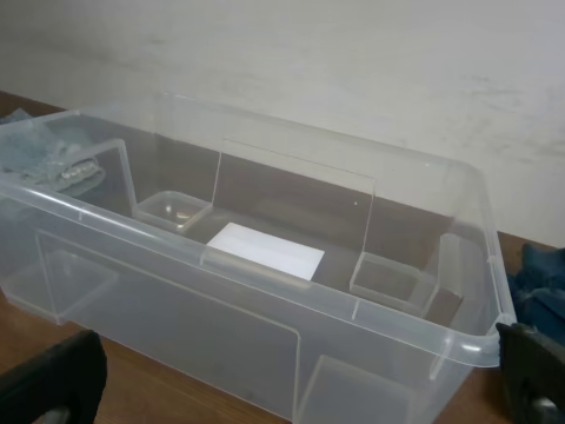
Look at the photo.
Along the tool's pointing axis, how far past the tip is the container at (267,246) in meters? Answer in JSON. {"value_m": 0.314}
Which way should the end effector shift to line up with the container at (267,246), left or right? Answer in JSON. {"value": "left"}
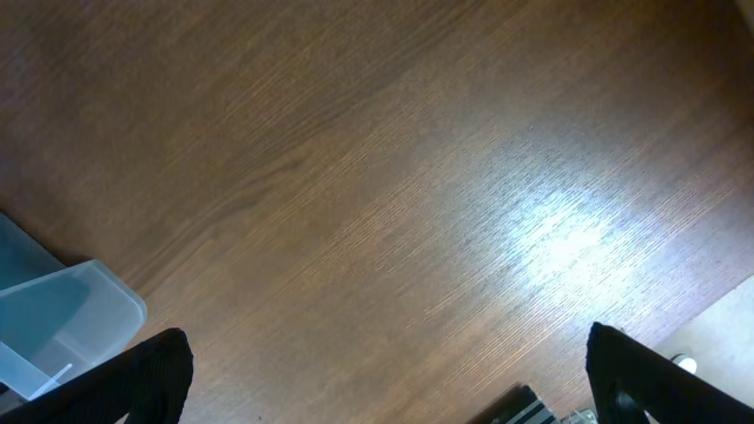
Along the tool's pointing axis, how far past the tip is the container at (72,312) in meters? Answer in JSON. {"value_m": 0.178}
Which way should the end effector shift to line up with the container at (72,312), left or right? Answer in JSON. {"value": "left"}
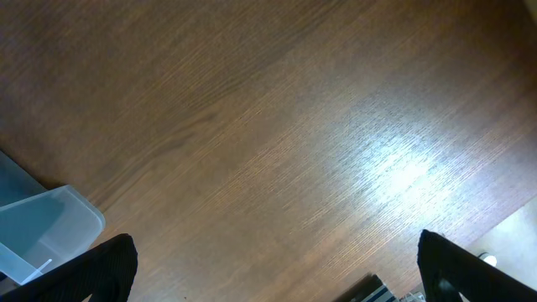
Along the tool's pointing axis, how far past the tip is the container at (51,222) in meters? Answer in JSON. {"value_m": 0.176}
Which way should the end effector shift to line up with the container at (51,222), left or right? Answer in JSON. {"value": "left"}
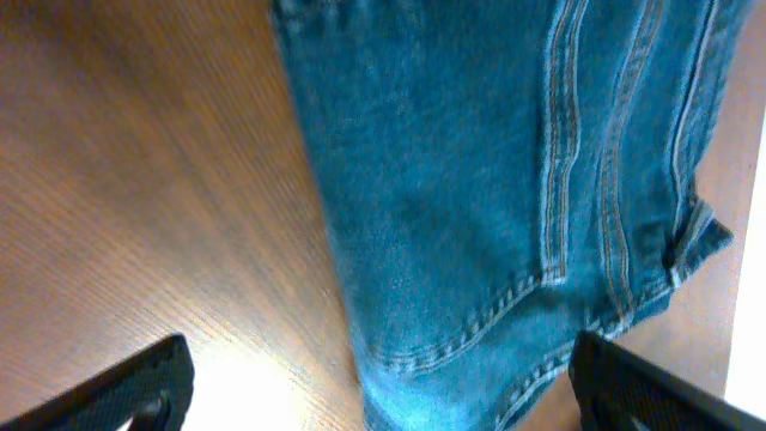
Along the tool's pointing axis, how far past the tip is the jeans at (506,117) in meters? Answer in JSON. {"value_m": 0.059}
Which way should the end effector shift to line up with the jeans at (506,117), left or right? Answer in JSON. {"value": "right"}
